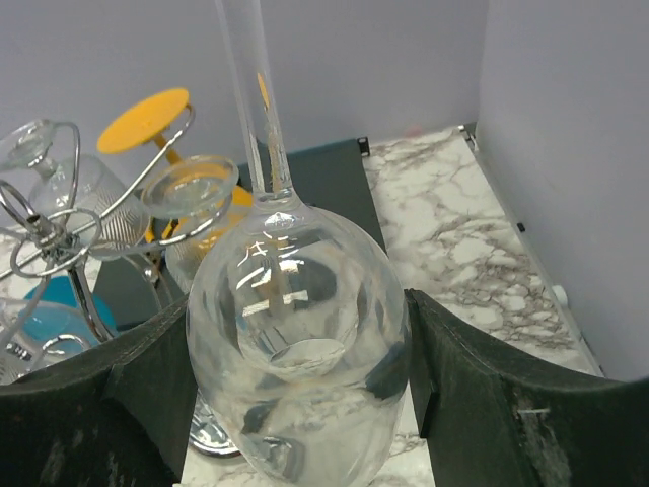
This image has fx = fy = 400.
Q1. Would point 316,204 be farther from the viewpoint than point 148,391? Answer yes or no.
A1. Yes.

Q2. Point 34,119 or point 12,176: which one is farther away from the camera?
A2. Point 34,119.

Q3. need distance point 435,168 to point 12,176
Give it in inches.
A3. About 22.7 inches.

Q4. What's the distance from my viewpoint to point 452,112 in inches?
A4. About 28.4 inches.

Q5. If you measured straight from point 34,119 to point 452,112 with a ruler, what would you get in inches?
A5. About 28.1 inches.

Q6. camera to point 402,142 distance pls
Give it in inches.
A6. About 29.0 inches.

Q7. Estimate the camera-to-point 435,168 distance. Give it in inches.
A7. About 26.7 inches.

